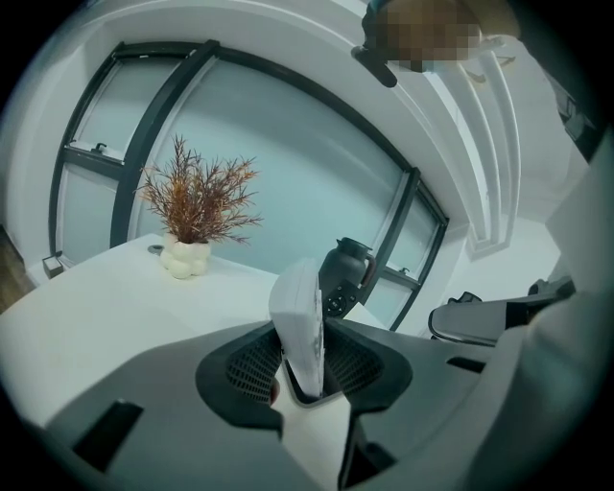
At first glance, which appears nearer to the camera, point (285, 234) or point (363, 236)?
point (285, 234)

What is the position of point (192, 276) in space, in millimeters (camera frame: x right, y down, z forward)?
(-248, 66, 267)

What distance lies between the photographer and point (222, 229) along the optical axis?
0.913ft

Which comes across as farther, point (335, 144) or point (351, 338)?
point (335, 144)

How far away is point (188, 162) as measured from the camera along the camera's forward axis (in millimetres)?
210

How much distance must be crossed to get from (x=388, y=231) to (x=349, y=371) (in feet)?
3.79

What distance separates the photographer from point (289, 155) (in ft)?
2.36

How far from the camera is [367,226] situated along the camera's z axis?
39.63 inches

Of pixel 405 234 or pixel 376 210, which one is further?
pixel 405 234

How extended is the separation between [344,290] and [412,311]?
1788 millimetres

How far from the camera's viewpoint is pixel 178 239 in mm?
225

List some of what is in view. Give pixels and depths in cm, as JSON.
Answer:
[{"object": "dried plant", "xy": [196, 200], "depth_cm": 21.8}, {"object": "white remote", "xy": [300, 321], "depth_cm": 7.3}]

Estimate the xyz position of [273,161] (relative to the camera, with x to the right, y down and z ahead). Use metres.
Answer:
(-0.169, -0.460, 0.702)

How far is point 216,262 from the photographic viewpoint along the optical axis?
1.251 feet

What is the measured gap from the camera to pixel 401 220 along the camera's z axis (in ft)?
3.21

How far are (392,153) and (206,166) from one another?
122.9 centimetres

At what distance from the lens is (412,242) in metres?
1.23

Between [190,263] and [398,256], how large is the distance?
1.45m
